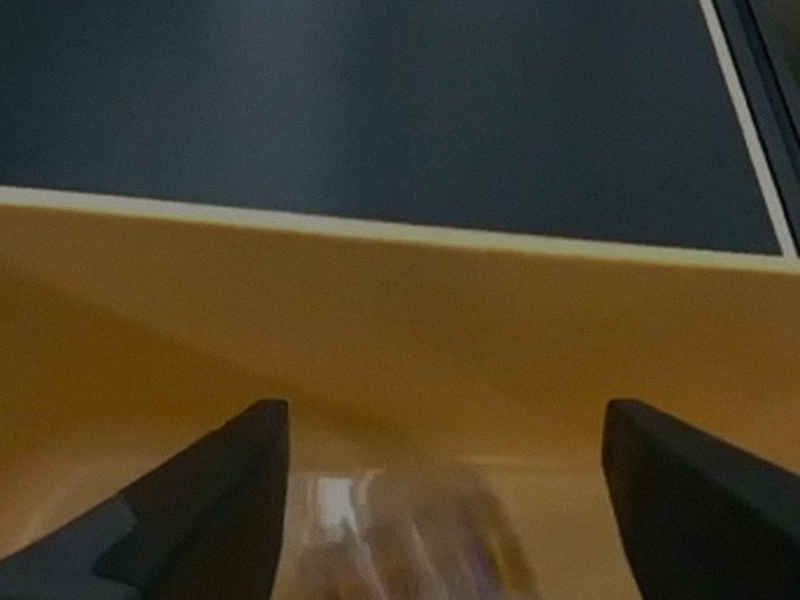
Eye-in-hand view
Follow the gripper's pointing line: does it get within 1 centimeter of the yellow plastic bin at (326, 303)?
Nope.
